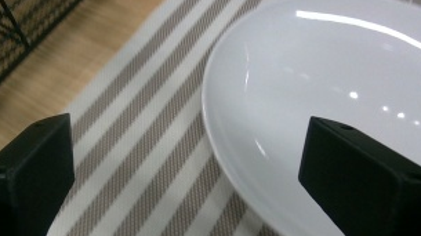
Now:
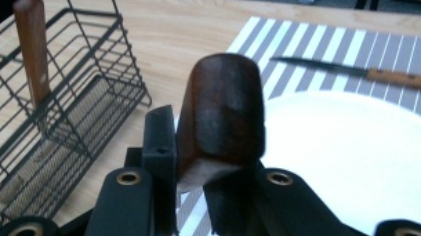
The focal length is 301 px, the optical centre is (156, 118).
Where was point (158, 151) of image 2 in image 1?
on the gripper
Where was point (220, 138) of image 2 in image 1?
moved
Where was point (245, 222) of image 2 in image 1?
on the gripper
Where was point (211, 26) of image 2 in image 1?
out of view
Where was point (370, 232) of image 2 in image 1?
hidden
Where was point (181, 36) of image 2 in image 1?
out of view
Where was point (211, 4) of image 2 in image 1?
out of view
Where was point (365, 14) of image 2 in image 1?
out of view
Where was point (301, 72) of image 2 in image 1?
out of view
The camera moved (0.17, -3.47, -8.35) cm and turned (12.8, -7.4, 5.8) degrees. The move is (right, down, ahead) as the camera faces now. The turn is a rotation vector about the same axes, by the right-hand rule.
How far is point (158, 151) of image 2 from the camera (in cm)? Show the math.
In image 1: it moves with the camera, so can't triangulate
Depth by eye ~ 8.2 cm
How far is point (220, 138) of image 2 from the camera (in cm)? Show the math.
In image 1: it moved, so can't triangulate
Depth by eye ~ 5.9 cm
